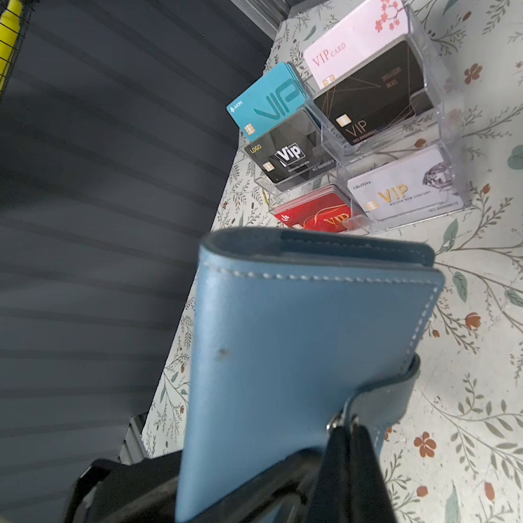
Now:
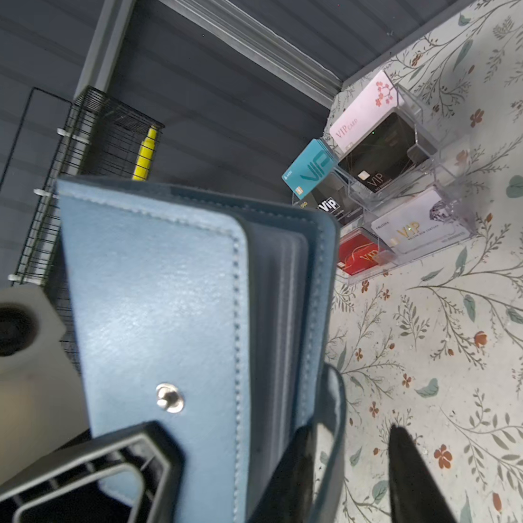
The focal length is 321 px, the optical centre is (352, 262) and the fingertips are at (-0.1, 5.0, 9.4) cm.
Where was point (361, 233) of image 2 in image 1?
[334, 192]
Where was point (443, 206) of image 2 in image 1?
[442, 170]
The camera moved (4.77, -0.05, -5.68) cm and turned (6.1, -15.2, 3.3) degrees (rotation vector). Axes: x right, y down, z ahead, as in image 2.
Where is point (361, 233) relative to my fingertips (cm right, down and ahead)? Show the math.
Match in image 1: (334, 192)
Lens distortion: small
Corrected for the turn = (334, 192) rotated by (-6.1, 15.2, -3.3) degrees = (417, 225)
Disparity in x = 417 - 361 = 56 px
Pixels from centre = 417 - 352 = 65 px
Depth = (focal length * move right - pixels from centre * move ahead) / disparity = (321 * 4.77 - 65 * (-5.68)) / 56 = (1531.17 - (-369.2)) / 56 = 1900.37 / 56 = 33.9 cm
Right of the camera: about 1.0 cm
Down from the camera: about -2.9 cm
From the fingertips = (right, down, depth) - fingertips = (1.0, -2.9, 33.9) - (-0.1, 5.0, 9.4) = (1.1, -7.9, 24.5) cm
Would the fingertips close on that exact spot? no
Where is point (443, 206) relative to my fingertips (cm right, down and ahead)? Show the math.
Match in image 1: (442, 170)
Lens distortion: small
Corrected for the turn = (442, 170) rotated by (-6.1, 15.2, -3.3) degrees = (534, 190)
Disparity in x = 534 - 443 = 91 px
Pixels from centre = 534 - 352 = 182 px
Depth = (focal length * move right - pixels from centre * move ahead) / disparity = (321 * 4.77 - 182 * (-5.68)) / 91 = (1531.17 - (-1033.76)) / 91 = 2564.93 / 91 = 28.2 cm
Right of the camera: about 8.0 cm
Down from the camera: about -4.6 cm
From the fingertips = (right, down, depth) - fingertips = (8.0, -4.6, 28.2) - (-0.1, 5.0, 9.4) = (8.1, -9.6, 18.8) cm
Would the fingertips close on that exact spot? no
